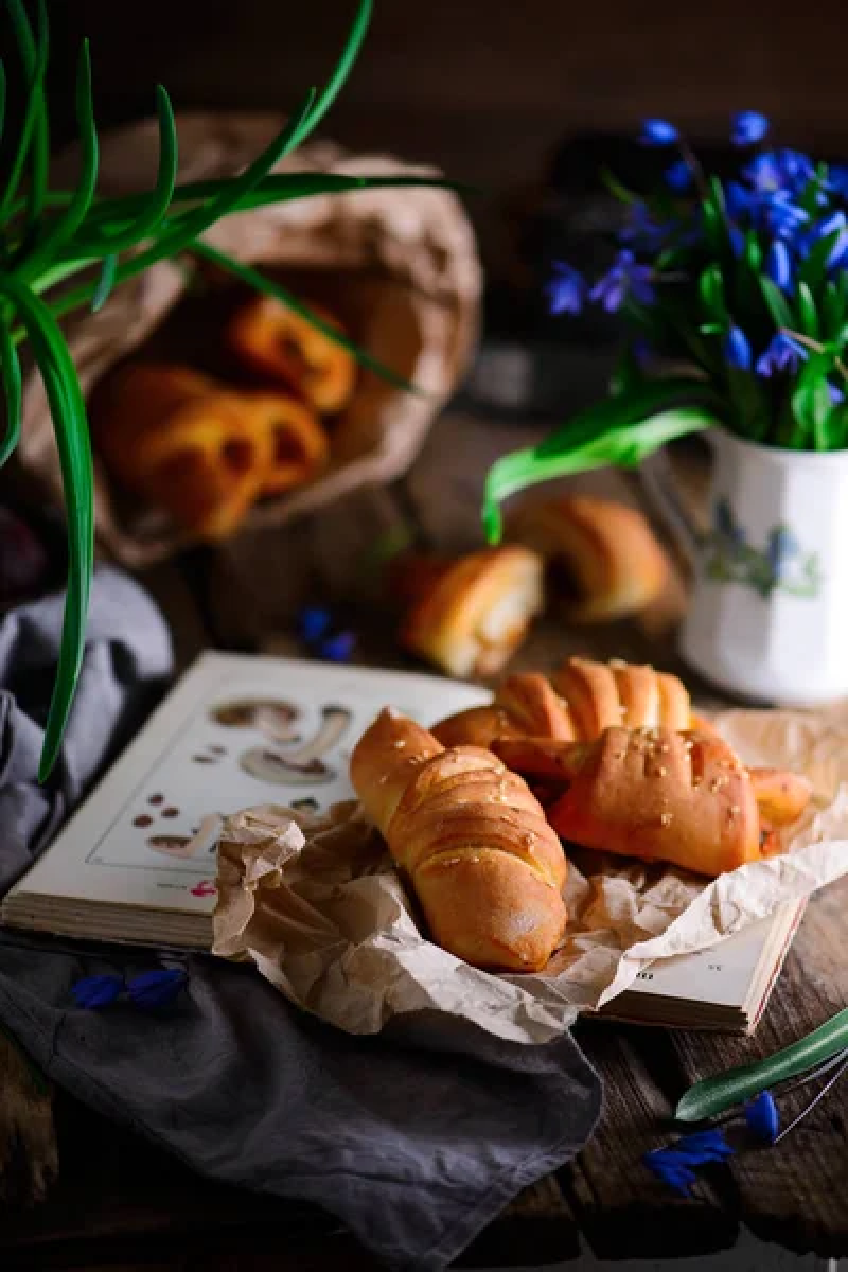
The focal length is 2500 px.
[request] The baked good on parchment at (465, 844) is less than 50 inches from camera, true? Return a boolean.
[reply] True
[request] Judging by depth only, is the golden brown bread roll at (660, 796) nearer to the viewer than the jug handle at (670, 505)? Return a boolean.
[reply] True
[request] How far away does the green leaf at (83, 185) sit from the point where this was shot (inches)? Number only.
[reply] 36.9
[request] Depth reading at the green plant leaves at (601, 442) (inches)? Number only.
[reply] 42.5
